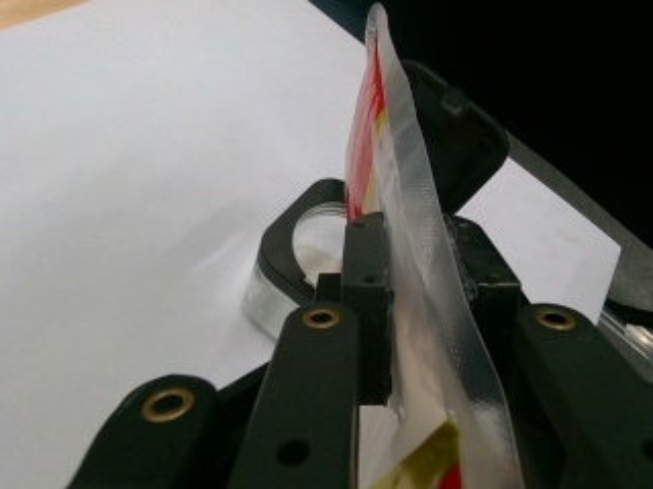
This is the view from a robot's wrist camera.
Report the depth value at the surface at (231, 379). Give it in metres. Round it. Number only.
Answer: 0.27
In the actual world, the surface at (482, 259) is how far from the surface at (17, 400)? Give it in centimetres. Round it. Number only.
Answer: 25
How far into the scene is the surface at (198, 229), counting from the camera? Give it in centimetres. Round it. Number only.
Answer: 31
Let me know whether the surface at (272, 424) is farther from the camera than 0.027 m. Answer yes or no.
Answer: Yes.
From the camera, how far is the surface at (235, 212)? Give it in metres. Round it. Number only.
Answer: 0.32
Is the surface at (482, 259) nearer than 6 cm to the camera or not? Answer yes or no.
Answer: No.
